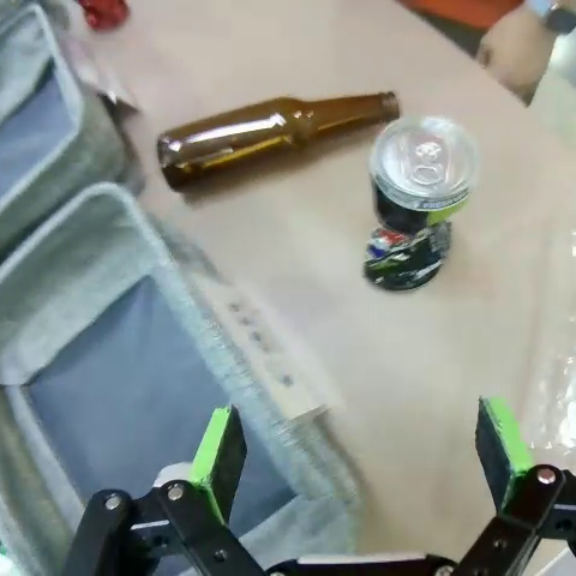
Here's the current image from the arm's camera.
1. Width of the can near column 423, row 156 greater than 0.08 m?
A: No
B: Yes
A
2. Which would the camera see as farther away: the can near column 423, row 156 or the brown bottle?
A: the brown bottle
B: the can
A
